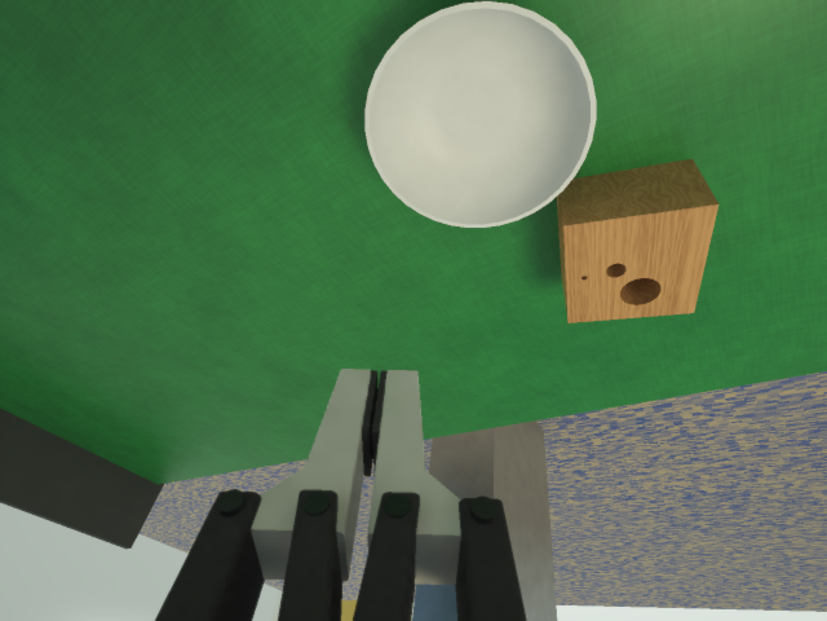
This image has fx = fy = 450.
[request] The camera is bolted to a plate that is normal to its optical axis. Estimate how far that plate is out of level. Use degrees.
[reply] 47
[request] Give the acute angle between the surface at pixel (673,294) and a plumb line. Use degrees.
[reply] 90
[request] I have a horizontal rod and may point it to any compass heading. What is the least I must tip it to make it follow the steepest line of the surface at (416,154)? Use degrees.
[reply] 42
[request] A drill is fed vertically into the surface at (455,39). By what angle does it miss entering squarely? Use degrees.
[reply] 38
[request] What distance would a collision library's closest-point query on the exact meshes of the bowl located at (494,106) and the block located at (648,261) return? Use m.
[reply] 0.013
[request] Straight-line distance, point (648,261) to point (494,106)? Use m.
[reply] 0.149
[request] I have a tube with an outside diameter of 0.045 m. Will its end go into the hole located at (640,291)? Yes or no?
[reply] No
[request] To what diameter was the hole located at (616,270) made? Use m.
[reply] 0.013
